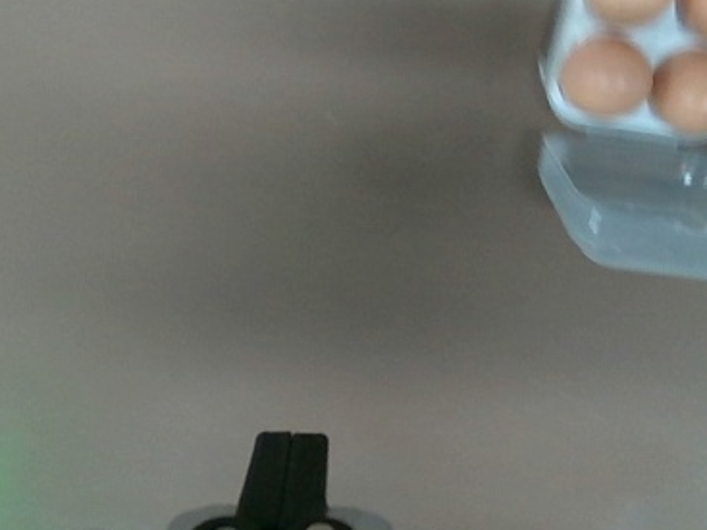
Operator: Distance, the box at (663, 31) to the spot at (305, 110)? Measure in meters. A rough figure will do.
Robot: 0.20
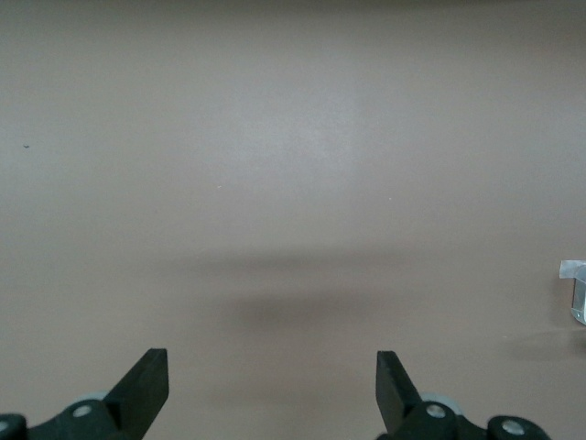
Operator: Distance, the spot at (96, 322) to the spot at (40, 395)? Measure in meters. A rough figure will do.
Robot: 0.17
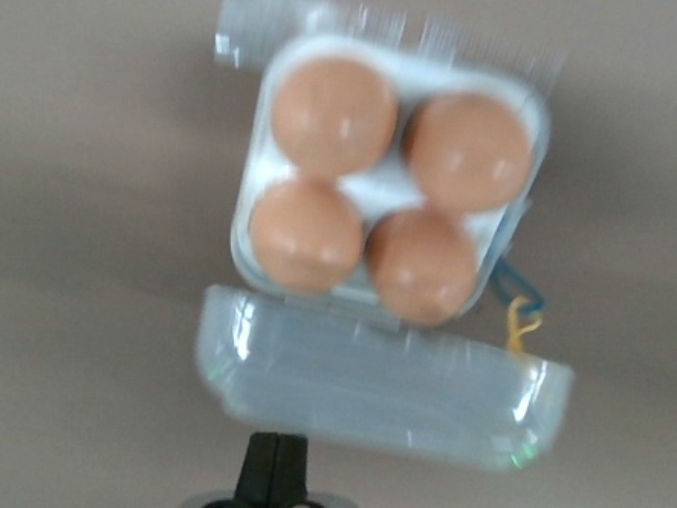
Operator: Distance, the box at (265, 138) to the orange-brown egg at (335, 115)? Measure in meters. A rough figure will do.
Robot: 0.03
